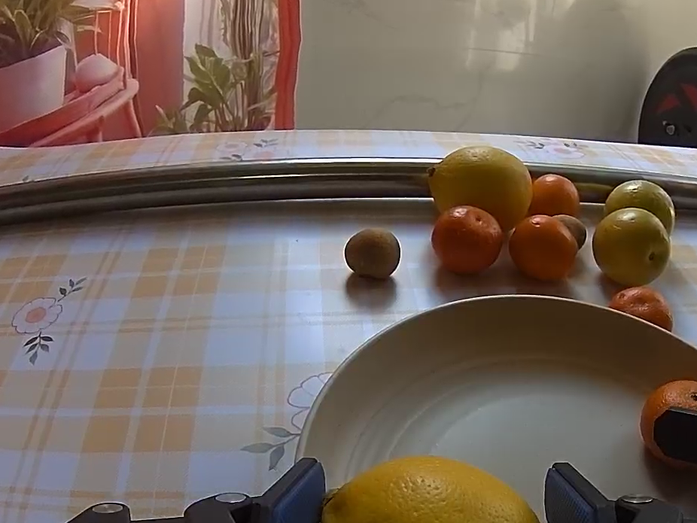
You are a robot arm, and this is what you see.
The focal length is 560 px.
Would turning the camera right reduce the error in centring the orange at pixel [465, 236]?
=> yes
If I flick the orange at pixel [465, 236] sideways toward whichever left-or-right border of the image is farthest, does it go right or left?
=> left
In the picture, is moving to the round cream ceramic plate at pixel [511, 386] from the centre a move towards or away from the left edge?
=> away from
